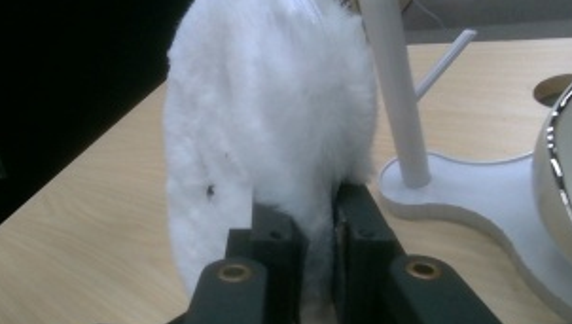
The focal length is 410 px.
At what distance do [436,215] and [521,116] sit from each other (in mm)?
125

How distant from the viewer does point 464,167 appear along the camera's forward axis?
1.001 feet

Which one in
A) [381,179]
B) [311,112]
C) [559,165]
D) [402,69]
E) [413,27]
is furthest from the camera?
[413,27]

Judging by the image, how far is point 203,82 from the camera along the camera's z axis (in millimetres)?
121

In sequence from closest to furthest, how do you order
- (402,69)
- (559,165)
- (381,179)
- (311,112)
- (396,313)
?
(396,313) < (311,112) < (559,165) < (402,69) < (381,179)

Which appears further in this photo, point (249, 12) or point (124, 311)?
point (124, 311)

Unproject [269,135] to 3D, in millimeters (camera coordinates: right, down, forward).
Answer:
(-4, -6, 89)

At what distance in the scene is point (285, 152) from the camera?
0.292 ft

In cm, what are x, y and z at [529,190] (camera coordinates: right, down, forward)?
(15.7, 1.9, 27.1)

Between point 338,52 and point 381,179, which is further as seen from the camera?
point 381,179

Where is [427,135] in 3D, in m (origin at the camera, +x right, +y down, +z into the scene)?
(0.122, -0.023, 0.364)

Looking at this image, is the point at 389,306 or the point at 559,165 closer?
the point at 389,306

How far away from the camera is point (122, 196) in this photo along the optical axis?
458mm

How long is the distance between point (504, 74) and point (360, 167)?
13.67 inches

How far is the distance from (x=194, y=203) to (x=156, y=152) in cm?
36.6

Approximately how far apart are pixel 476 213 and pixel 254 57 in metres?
0.23

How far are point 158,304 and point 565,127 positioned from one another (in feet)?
0.96

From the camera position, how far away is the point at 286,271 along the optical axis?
0.258 feet

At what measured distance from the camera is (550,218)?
195 mm

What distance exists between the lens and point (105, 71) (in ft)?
3.42

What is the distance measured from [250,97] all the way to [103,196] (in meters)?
0.44

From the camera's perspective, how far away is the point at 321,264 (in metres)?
0.09

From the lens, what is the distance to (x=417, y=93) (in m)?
0.27
